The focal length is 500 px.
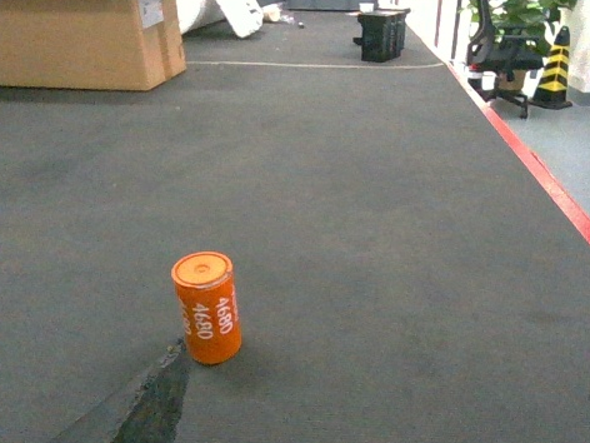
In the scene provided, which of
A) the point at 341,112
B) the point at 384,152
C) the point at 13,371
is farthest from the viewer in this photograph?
the point at 341,112

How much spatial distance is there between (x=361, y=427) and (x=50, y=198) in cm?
54.5

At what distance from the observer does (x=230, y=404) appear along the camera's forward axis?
369 millimetres

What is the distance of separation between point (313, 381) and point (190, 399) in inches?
3.67

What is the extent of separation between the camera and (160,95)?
119.5cm

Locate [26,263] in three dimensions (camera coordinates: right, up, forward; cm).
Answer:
(-28.3, -4.5, 55.1)

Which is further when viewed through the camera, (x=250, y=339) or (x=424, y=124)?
(x=424, y=124)

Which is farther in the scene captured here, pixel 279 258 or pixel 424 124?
pixel 424 124

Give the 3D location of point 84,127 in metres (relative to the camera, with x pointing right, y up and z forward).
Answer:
(-0.394, 0.176, 0.989)

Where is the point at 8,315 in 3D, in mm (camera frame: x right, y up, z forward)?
(-259, -87, 470)

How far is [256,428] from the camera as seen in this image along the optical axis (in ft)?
1.151

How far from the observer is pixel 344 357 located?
1.338ft

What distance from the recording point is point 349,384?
0.382 metres

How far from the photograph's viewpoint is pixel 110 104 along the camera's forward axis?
1.128m

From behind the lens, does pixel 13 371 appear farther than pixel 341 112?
No

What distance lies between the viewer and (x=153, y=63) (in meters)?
1.238

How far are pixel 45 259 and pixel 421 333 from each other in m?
0.404

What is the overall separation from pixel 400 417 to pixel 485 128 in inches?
29.71

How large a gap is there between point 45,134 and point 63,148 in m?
0.099

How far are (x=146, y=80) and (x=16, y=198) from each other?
594mm

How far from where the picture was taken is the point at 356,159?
0.824 m

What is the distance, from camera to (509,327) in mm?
437

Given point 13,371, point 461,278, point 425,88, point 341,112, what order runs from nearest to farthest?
point 13,371 < point 461,278 < point 341,112 < point 425,88
